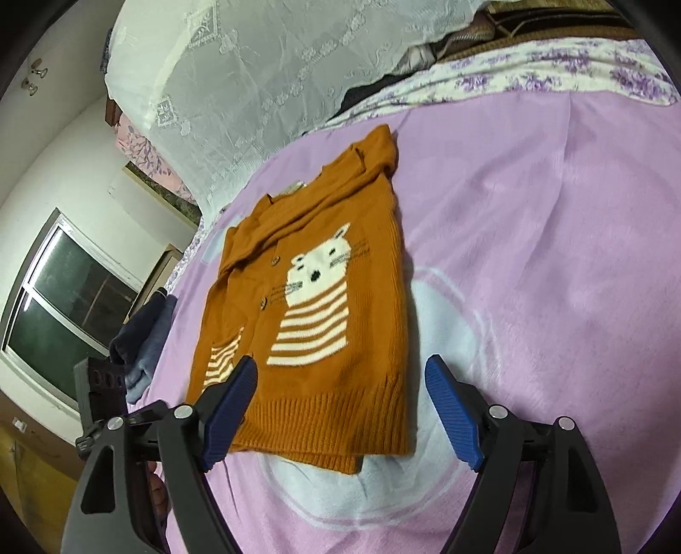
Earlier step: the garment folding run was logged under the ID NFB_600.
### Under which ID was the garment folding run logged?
NFB_600

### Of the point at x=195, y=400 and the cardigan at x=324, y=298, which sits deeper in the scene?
The point at x=195, y=400

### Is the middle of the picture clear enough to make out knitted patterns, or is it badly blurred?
It is clear enough to make out the knitted patterns.

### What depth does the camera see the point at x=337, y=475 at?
11.3 cm

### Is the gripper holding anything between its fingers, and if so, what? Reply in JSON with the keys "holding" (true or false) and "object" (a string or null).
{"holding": false, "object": null}

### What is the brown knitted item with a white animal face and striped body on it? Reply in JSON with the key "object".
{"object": "cardigan"}

